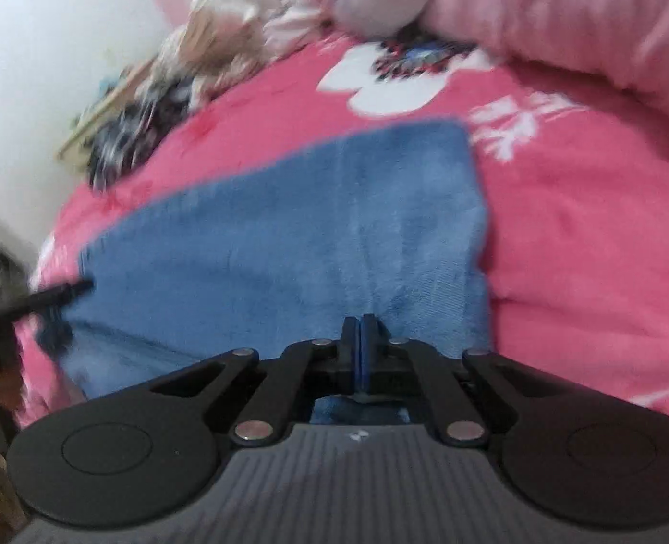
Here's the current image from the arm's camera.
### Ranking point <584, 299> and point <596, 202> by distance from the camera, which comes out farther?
point <596, 202>

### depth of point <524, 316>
14.2 cm

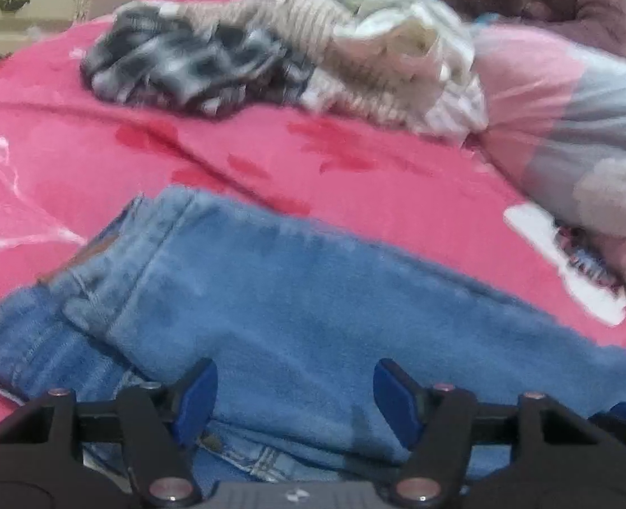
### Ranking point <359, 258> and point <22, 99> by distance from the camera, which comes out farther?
point <22, 99>

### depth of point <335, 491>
6.0 cm

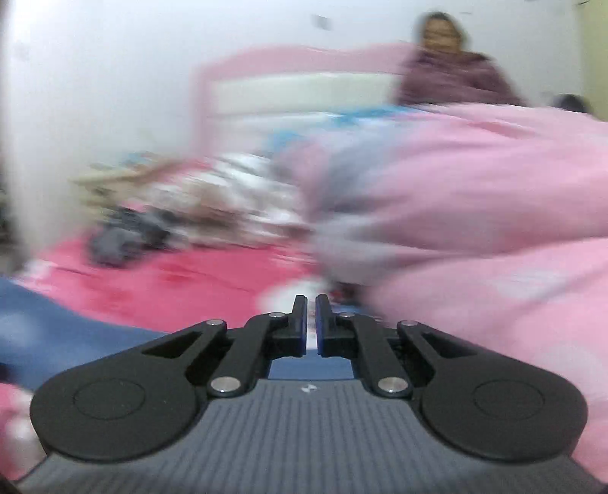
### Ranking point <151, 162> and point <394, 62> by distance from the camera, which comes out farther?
point <151, 162>

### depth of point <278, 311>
38.4 cm

